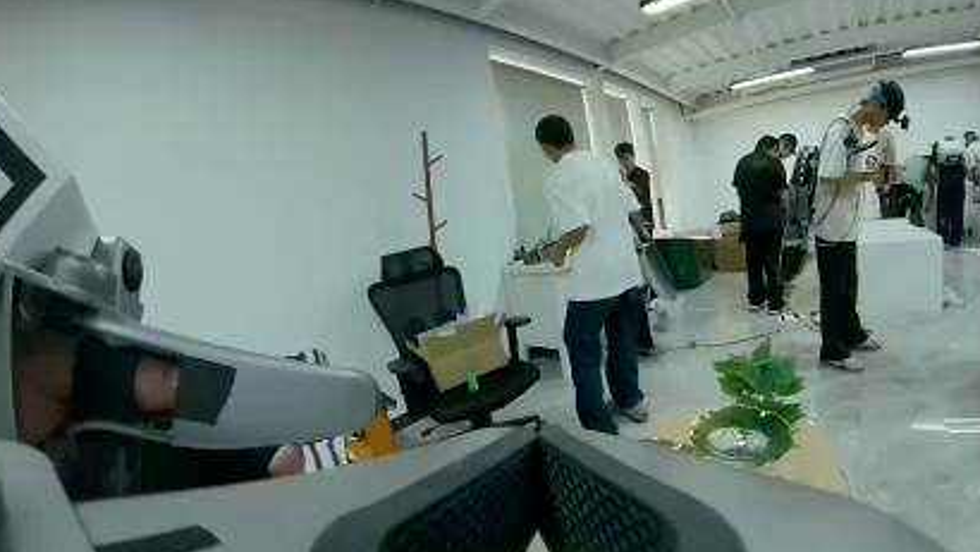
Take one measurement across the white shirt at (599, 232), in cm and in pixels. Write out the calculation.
Real size ≈ 62.6 cm
Endpoints: (580, 152), (614, 294)
Size in the image = √((614 − 580)² + (294 − 152)²) = 146 px
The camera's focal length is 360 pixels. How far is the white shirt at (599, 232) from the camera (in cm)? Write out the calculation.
Distance = focal length × real size / size in the image = 360 × 62.6 / 146 = 154.4 cm
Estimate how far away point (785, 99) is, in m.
4.228
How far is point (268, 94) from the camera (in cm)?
157.1
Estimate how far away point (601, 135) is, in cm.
392.8
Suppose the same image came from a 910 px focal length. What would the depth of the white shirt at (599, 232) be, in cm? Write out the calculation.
Distance = focal length × real size / size in the image = 910 × 62.6 / 146 = 390.2 cm
